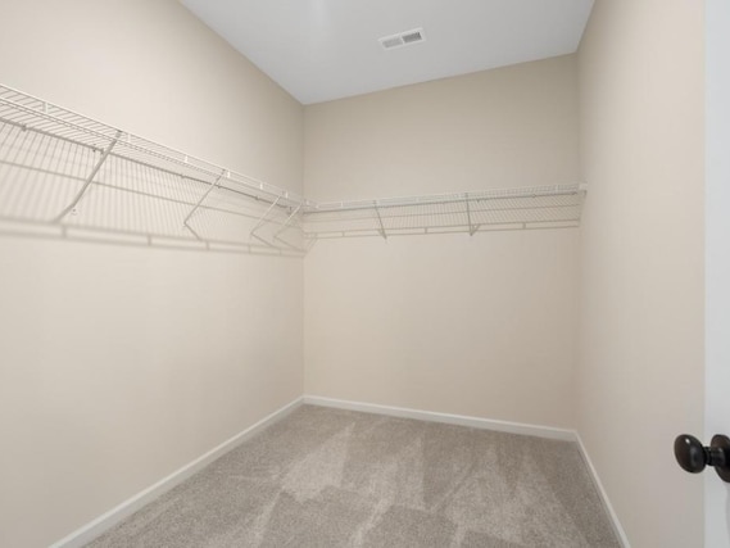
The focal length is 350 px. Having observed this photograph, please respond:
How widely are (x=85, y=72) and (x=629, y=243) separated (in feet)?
8.02

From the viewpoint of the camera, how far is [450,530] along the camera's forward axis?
1.62m

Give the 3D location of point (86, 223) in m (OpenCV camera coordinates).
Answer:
(-1.24, -0.22, 1.49)

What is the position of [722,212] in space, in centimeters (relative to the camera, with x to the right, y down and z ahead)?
(63, -11, 64)

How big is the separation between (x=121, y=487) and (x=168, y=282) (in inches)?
39.8

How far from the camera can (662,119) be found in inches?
45.6

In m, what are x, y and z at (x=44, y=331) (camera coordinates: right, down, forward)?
(-1.29, 0.23, 1.34)

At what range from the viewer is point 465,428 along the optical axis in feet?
8.85

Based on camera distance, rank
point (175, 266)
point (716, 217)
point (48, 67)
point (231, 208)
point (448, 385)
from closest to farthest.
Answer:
1. point (716, 217)
2. point (48, 67)
3. point (175, 266)
4. point (231, 208)
5. point (448, 385)

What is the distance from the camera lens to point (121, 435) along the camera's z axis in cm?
162

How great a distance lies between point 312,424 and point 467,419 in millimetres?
1215

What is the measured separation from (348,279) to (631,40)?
2.25m

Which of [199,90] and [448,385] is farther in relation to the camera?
[448,385]

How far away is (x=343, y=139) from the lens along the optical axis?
121 inches

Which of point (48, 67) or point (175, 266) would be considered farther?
point (175, 266)

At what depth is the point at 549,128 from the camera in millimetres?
2541

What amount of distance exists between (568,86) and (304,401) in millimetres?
3260

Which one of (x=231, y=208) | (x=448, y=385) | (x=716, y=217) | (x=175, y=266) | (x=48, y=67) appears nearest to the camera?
(x=716, y=217)

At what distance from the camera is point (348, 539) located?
1.55 meters

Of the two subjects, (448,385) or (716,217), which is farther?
(448,385)

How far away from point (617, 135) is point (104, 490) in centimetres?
284

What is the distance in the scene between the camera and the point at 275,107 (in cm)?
282

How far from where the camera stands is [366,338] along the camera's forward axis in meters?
3.00
